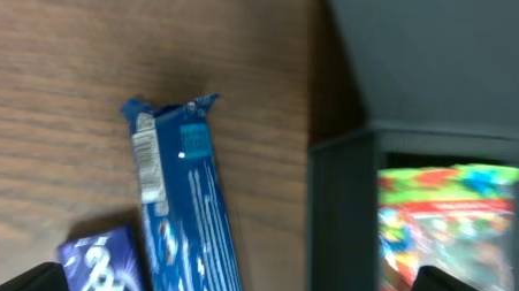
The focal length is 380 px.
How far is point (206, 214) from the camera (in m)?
0.192
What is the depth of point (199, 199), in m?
0.191
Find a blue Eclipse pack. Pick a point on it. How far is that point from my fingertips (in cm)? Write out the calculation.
Where the fingertips would meet: at (233, 284), depth ≈ 9.5 cm
Blue Eclipse pack: at (196, 282), depth ≈ 18.8 cm
Ahead = object depth - fingertip depth = 18.8 - 9.5 = 9.3 cm
Right of the fingertips ≈ -2.0 cm
Down from the fingertips ≈ 3.2 cm
Straight-line distance = √(ahead² + right² + down²) = √(9.3² + (-2.0)² + 3.2²) = 10.0 cm
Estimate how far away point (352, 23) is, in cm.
20.8
